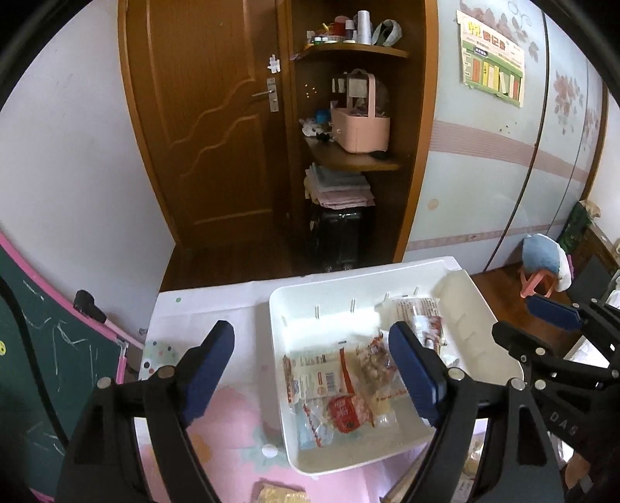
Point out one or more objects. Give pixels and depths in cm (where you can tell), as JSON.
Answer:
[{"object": "small pink stool", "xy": [539, 279]}, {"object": "pink basket", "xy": [360, 124], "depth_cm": 73.6}, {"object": "white tray", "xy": [329, 310], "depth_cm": 38.2}, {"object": "wooden door", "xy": [217, 116], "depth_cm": 101.6}]

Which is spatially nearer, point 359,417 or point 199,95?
point 359,417

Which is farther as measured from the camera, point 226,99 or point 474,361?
point 226,99

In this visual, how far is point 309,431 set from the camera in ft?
0.800

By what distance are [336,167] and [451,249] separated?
2.427 ft

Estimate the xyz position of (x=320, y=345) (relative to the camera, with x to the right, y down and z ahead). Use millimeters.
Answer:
(19, 130, 357)

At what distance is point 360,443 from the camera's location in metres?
0.237

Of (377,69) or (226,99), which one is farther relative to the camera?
(226,99)

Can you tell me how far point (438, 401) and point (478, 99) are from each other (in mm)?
962

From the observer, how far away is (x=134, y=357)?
70.1 cm

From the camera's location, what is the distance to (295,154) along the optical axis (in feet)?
4.019

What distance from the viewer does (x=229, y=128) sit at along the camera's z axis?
3.530 feet

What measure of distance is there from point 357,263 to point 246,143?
912mm

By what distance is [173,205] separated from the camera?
1322 mm

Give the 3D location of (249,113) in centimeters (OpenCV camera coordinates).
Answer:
(-30.8, -77.9, 104.1)

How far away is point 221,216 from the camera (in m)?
1.447

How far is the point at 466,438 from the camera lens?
41 millimetres

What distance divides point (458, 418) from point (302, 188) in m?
1.409
